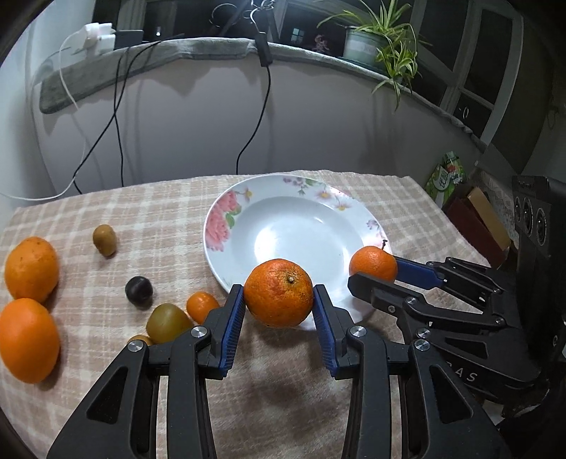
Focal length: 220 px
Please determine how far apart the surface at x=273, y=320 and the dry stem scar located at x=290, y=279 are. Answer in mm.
I'd say 22 millimetres.

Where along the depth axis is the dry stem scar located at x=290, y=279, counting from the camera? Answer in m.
The camera is 0.105 metres from the dry stem scar located at x=290, y=279.

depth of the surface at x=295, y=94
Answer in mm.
362 millimetres or so.

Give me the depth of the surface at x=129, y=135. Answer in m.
About 0.313 metres from the camera.

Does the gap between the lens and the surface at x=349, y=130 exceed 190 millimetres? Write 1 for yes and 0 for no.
1

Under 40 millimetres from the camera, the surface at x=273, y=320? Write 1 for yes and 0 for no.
0

